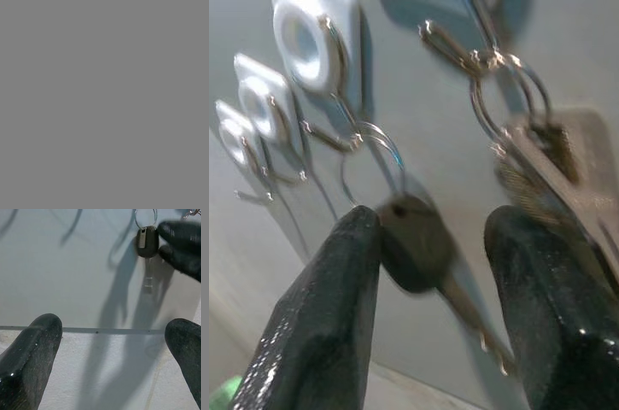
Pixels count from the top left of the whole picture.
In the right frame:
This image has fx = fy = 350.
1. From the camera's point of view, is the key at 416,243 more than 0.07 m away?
Yes.
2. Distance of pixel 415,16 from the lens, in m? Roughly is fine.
0.09 m.
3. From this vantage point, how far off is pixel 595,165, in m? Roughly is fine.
0.07 m.
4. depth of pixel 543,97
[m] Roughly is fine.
0.07 m.
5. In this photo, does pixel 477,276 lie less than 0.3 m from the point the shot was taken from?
Yes.
